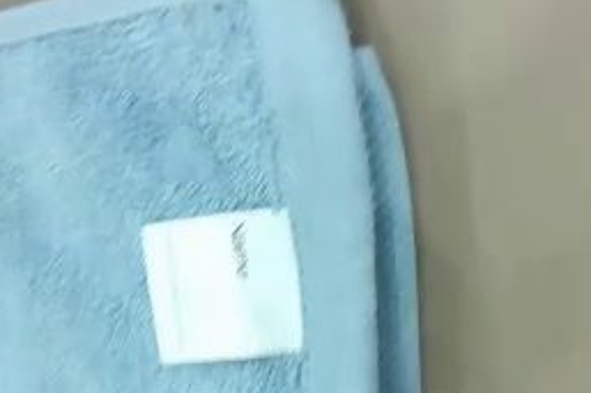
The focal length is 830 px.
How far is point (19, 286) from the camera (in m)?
0.203
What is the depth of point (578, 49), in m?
0.157
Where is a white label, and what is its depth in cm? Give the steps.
Position in the image: (221, 270)
Opposite edges: (214, 217), (235, 360)
Apparent span = √((235 − 214)² + (360 − 217)²) = 145 px
Real span ≈ 3.3 cm
Distance from the camera = focal length × real span ÷ apparent span = 830 × 3.3 ÷ 145 = 18.9 cm
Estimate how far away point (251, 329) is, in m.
0.189
